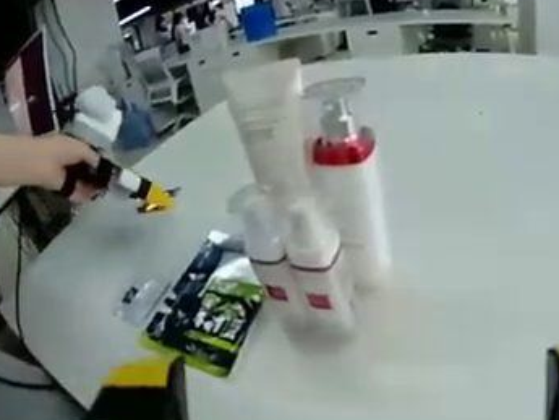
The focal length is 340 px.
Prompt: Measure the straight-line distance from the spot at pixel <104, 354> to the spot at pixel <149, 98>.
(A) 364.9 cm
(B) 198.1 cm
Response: (A) 364.9 cm

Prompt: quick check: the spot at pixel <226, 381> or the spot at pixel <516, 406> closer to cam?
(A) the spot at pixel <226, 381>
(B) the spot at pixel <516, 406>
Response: (B) the spot at pixel <516, 406>

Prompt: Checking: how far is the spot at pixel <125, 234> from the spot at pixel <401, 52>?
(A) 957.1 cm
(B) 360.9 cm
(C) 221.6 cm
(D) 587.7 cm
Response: (C) 221.6 cm

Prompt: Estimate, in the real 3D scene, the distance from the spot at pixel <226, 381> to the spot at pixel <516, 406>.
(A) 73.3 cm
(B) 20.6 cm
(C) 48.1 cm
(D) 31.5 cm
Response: (B) 20.6 cm

